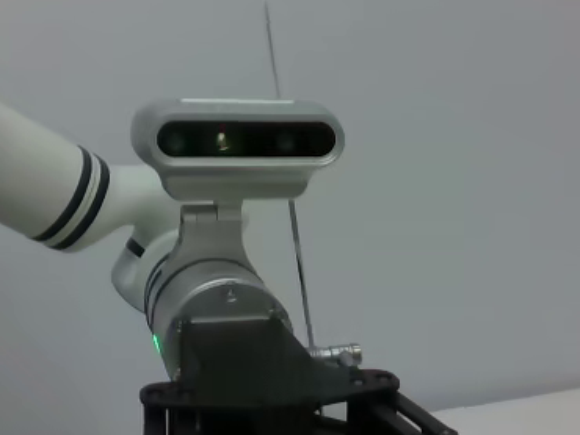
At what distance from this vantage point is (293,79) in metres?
0.833

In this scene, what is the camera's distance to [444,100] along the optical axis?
85.2 cm

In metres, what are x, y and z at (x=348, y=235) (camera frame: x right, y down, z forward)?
(0.052, 0.016, 0.844)

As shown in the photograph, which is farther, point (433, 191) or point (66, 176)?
point (433, 191)

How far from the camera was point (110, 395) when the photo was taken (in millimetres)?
797

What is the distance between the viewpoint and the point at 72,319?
790mm

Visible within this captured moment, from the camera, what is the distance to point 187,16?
32.14 inches

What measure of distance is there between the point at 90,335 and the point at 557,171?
0.440 metres

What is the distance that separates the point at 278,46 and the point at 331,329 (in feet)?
0.837

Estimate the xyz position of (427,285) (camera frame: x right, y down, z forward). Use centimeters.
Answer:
(12.3, 6.1, 85.5)

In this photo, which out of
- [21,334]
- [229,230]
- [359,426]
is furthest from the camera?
[21,334]

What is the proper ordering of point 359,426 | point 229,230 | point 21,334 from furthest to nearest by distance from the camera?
1. point 21,334
2. point 229,230
3. point 359,426

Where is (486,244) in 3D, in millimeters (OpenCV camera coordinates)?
(178, 25, 862)

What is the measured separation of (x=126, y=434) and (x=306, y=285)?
19.9cm

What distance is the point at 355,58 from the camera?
2.756 ft

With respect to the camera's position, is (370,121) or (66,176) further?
(370,121)

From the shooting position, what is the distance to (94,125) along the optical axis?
804mm

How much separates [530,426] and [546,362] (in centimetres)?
9.4

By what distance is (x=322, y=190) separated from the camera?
839 millimetres

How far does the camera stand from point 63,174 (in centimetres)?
49.8

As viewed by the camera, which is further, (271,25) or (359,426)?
(271,25)

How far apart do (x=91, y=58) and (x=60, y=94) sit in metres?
0.041

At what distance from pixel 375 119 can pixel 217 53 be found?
152mm
